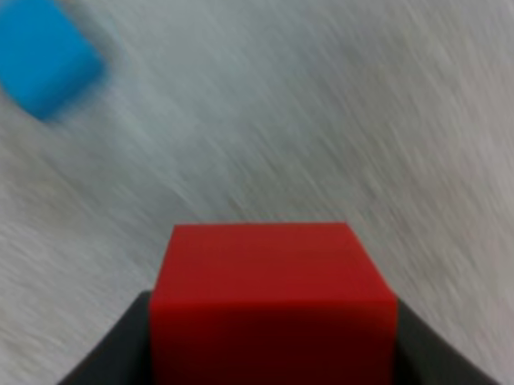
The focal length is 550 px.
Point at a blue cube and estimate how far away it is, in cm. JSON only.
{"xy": [33, 44], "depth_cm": 22.3}
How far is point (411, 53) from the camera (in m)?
0.272
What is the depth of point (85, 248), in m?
0.254
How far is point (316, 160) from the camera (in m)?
0.269
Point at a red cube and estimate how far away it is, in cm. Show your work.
Position in the image: (273, 298)
Opposite edges: (150, 303), (396, 303)
Size in pixels = 396 − 150 = 246 px
Actual size ≈ 4.1 cm
Depth = focal length × actual size / size in pixels = 550 × 4.1 / 246 = 9.2 cm
